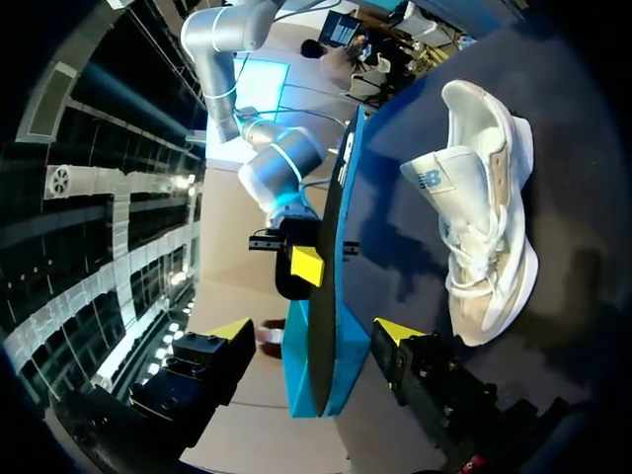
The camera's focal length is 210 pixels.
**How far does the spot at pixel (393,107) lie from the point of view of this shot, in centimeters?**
approx. 48.2 centimetres

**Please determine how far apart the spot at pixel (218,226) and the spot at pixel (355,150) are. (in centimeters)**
approx. 250.1 centimetres

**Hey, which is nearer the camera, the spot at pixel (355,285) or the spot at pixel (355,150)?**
the spot at pixel (355,150)

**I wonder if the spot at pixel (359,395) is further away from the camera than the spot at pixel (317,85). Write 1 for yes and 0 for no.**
0

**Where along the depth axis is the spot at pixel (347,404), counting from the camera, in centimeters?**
approx. 43.7 centimetres

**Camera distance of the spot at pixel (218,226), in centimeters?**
approx. 232.7 centimetres

